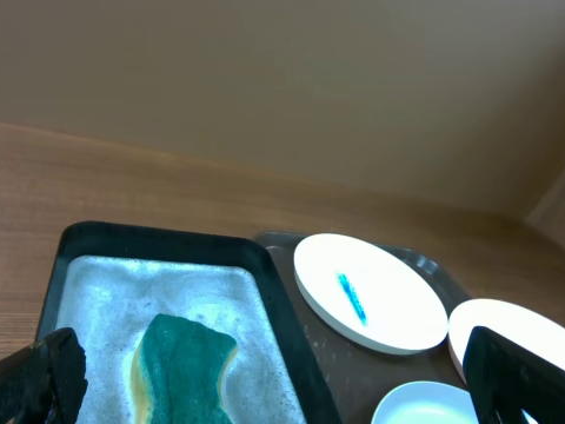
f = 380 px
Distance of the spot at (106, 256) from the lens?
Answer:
Somewhere near 13.6 in.
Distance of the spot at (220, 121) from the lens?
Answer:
Somewhere near 23.9 in.
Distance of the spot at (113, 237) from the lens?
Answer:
Somewhere near 13.4 in.
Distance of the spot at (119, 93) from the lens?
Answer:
Somewhere near 21.1 in.
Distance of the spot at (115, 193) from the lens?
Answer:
Somewhere near 17.9 in.
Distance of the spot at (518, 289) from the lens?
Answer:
Somewhere near 24.4 in.
